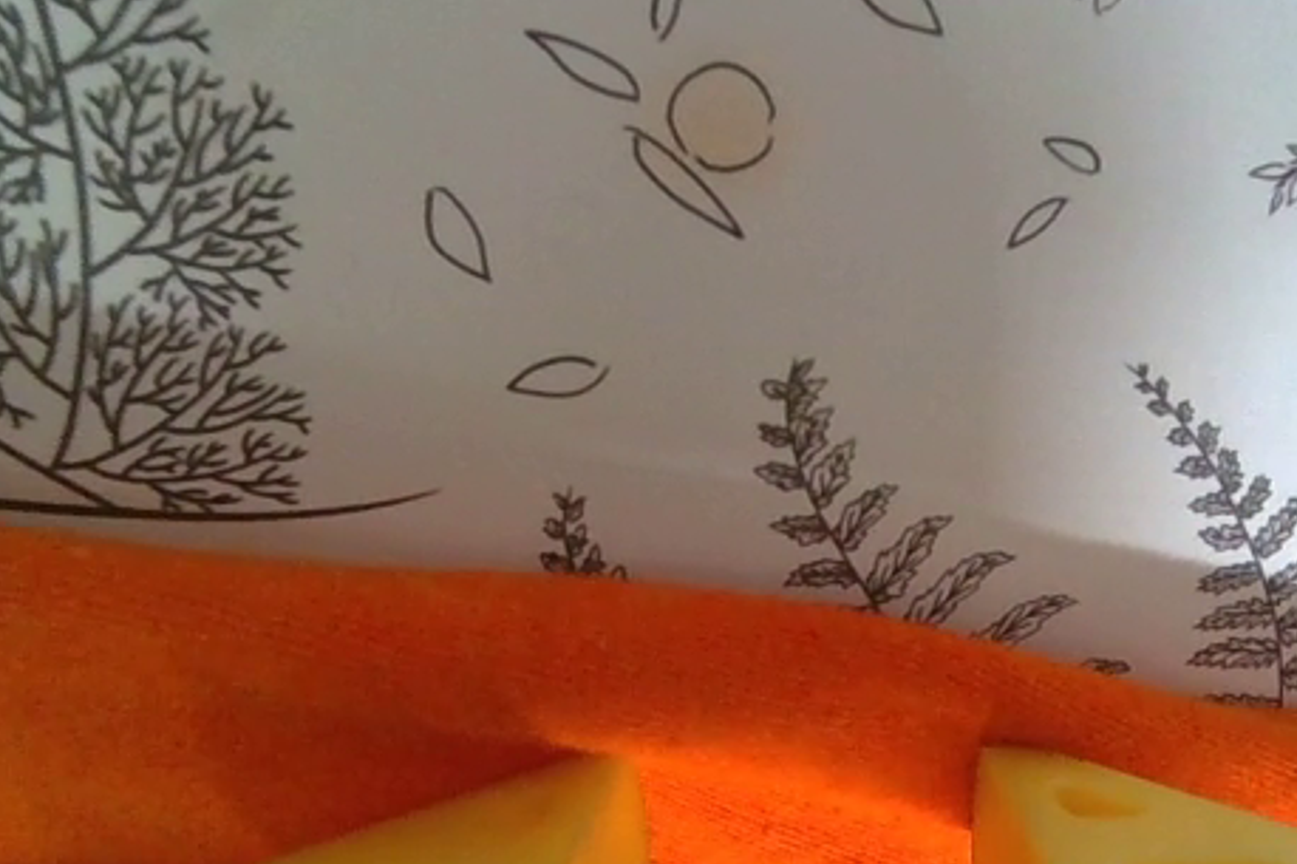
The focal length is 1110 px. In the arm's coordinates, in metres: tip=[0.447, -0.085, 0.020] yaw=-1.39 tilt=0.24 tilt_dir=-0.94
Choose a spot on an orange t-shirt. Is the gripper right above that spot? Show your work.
Orange t-shirt: at (210, 703)
Spot straight below the gripper: (806, 796)
Offset right in the image ≈ -0.044 m
Offset up in the image ≈ 0.017 m
Image right, in the arm's axes = (cos(yaw), sin(yaw)) = (cos(-1.39), sin(-1.39)) = (0.180, -0.984)
Image up, in the arm's axes = (-sin(yaw), cos(yaw)) = (0.984, 0.180)
Move = offset right × image right + offset up × image up = -0.044 × (0.180, -0.984) + 0.017 × (0.984, 0.180) = (0.009, 0.046) m
Target = tip + move = (0.447, -0.085) + (0.009, 0.046) = (0.456, -0.039) m
Length of the move = √(0.009² + 0.046²) = 0.047 m
Lined up (within 0.02 m)? 0.047 ≥ 0.02, so no
